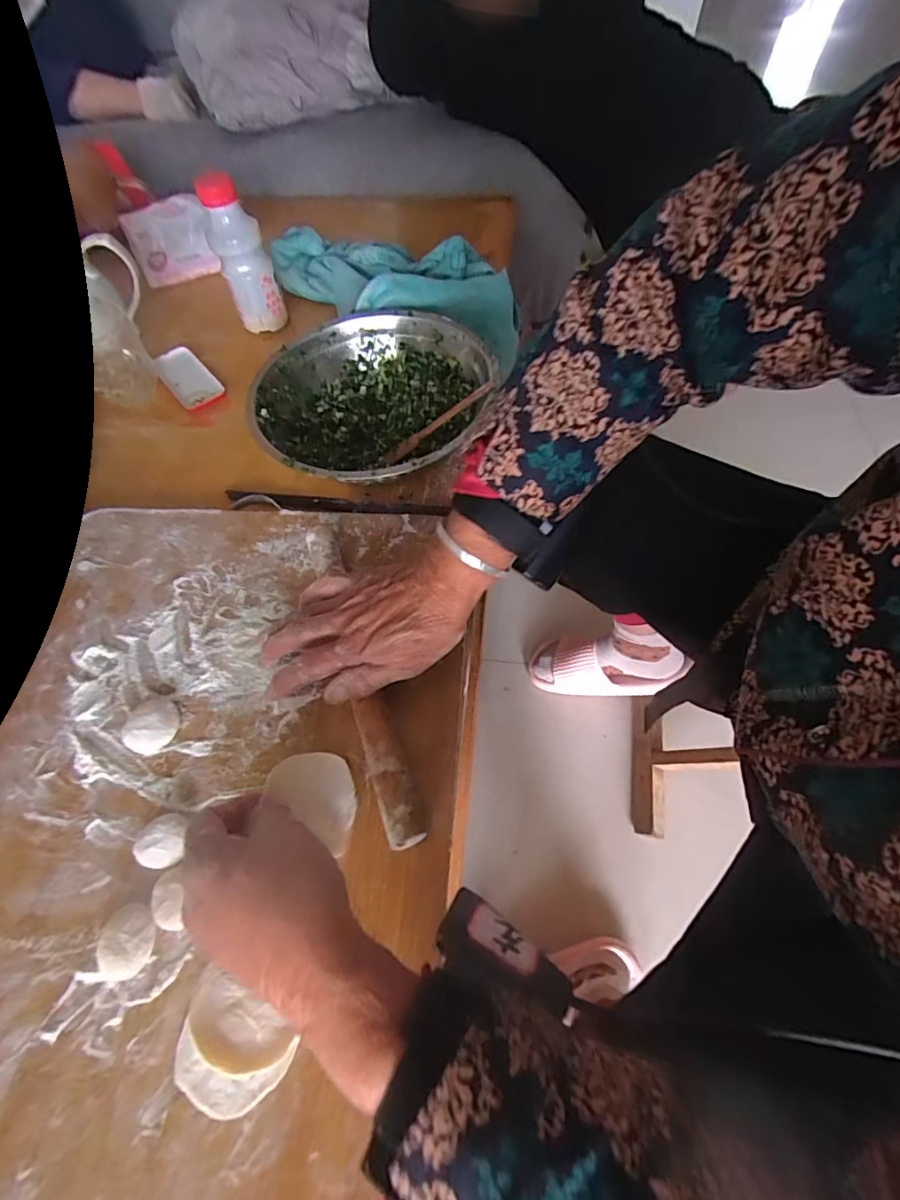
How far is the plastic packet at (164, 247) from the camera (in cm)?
68.2
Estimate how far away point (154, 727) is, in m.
0.360
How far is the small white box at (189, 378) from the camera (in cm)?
60.6
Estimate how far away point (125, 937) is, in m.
0.288
